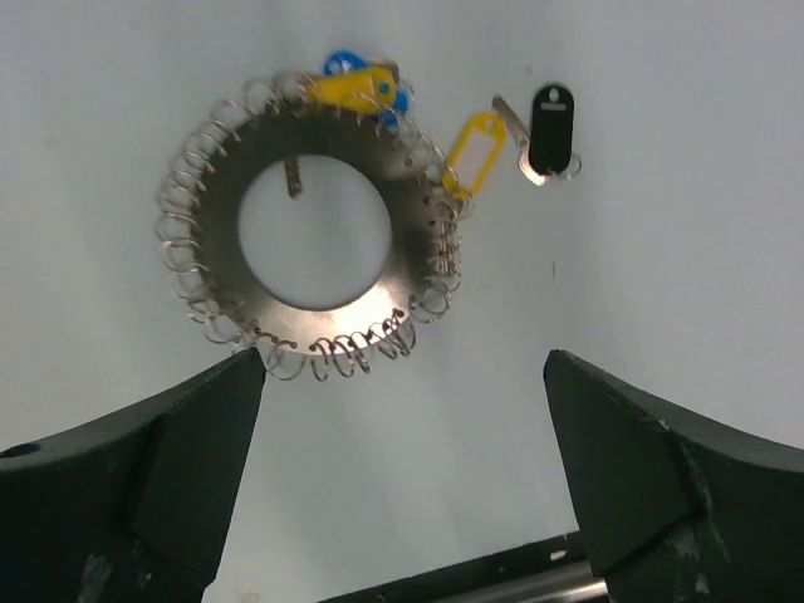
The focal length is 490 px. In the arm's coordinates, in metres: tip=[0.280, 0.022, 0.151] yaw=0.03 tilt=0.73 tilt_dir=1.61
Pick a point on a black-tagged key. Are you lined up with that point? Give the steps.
Black-tagged key: pixel (554, 103)
Going straight down, the gripper lands at: (408, 294)
Gap right in the picture: about 0.081 m
Gap up in the picture: about 0.106 m
Picture right, in the arm's axes = (cos(yaw), sin(yaw)) = (cos(0.03), sin(0.03)) = (1.000, 0.030)
Picture up, in the arm's axes = (-sin(yaw), cos(yaw)) = (-0.030, 1.000)
Move = gap right * picture right + gap up * picture up = 0.081 * (1.000, 0.030) + 0.106 * (-0.030, 1.000) = (0.078, 0.108) m
Target = tip + move = (0.280, 0.022) + (0.078, 0.108) = (0.358, 0.130) m
Distance to move = sqrt(0.078^2 + 0.108^2) = 0.133 m
Lined up (within 0.02 m)? 0.133 >= 0.02, so no
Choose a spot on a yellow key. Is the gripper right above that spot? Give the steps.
Yellow key: pixel (481, 138)
Going straight down, the gripper lands at: (408, 294)
Gap right in the picture: about 0.042 m
Gap up in the picture: about 0.087 m
Picture right, in the arm's axes = (cos(yaw), sin(yaw)) = (cos(0.03), sin(0.03)) = (1.000, 0.030)
Picture up, in the arm's axes = (-sin(yaw), cos(yaw)) = (-0.030, 1.000)
Move = gap right * picture right + gap up * picture up = 0.042 * (1.000, 0.030) + 0.087 * (-0.030, 1.000) = (0.039, 0.088) m
Target = tip + move = (0.280, 0.022) + (0.039, 0.088) = (0.319, 0.110) m
Distance to move = sqrt(0.039^2 + 0.088^2) = 0.096 m
Lined up (within 0.02 m)? 0.096 >= 0.02, so no
